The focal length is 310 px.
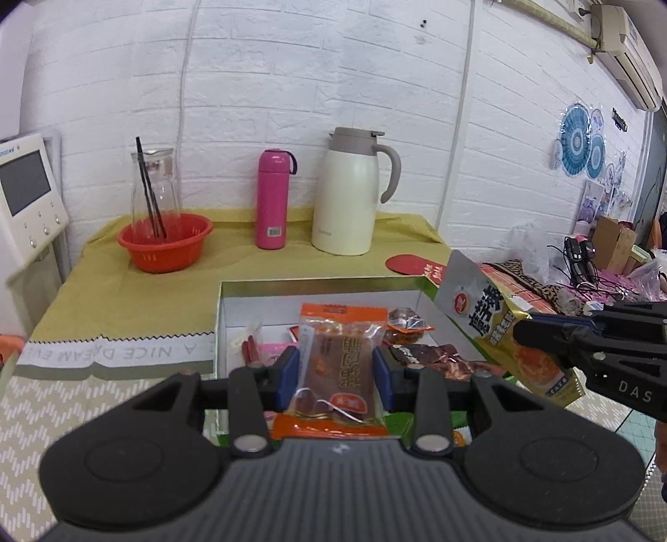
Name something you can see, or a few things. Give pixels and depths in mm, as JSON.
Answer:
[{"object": "orange-edged snack pack", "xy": [340, 359], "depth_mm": 155}]

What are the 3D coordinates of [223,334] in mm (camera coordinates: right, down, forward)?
(-131, 63, 318)

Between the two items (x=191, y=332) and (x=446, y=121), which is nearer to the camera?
(x=191, y=332)

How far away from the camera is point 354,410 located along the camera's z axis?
136 millimetres

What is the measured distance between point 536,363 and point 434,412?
14.9cm

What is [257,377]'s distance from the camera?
0.325 ft

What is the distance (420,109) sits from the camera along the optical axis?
2.212 feet

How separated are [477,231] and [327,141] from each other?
0.565 metres

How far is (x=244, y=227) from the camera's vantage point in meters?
0.651

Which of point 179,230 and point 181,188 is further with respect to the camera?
point 181,188

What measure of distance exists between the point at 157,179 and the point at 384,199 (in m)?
0.428

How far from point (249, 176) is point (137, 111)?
0.956 feet

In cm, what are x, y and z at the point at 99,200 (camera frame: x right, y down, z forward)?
(-52.7, -16.5, 50.0)

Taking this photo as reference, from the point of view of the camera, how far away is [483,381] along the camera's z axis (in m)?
0.087

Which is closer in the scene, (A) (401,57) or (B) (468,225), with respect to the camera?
(A) (401,57)

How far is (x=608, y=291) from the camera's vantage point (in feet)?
2.907

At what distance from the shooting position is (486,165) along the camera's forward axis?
819 mm

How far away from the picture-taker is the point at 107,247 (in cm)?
51.2
